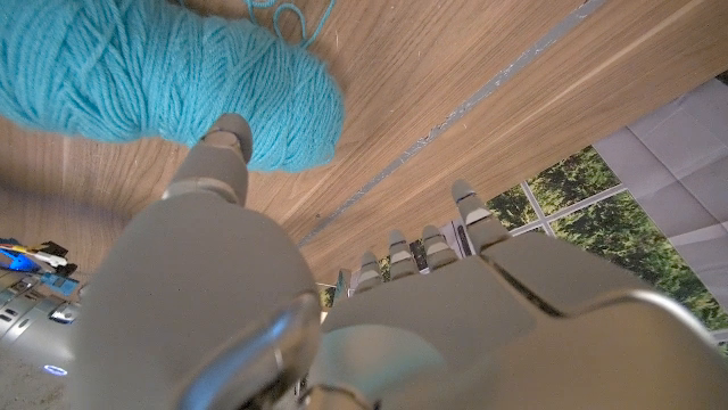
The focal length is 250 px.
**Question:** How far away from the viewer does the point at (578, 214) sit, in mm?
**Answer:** 418 mm

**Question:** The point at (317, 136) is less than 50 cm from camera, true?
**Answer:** Yes

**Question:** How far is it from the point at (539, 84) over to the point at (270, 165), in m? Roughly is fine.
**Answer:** 0.34 m

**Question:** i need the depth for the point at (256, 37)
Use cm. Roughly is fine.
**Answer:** 18 cm

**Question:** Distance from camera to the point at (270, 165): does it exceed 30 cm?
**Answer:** No

